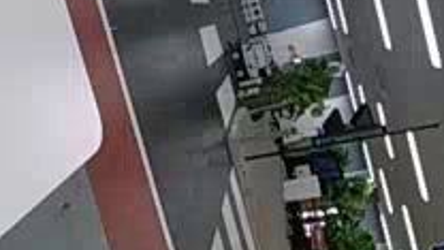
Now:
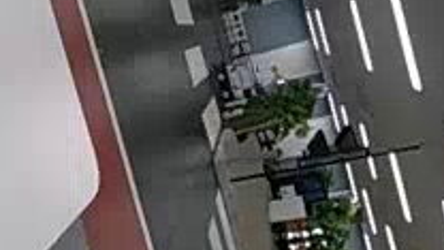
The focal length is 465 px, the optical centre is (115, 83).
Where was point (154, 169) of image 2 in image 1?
[168, 146]
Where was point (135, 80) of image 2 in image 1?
[150, 60]
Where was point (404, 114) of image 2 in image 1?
[423, 92]
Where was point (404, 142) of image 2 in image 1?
[422, 120]
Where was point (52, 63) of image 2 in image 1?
[55, 19]
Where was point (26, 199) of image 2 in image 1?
[28, 144]
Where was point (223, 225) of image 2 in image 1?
[236, 203]
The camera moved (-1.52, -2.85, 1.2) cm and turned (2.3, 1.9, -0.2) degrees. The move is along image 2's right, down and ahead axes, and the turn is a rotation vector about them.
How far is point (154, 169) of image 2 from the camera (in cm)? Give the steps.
In image 1: (168, 146)
Lens distortion: small
Corrected for the turn = (168, 146) rotated by (-2.3, -1.9, 0.2) degrees = (152, 165)
Shift in y = 165 − 169 = -4 px, too small to triangulate
Depth ≈ 378.9 cm
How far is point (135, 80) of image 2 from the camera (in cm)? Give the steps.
In image 1: (150, 60)
Lens distortion: small
Corrected for the turn = (150, 60) rotated by (-2.3, -1.9, 0.2) degrees = (135, 79)
Shift in y = 79 − 80 = -1 px, too small to triangulate
Depth ≈ 392.0 cm
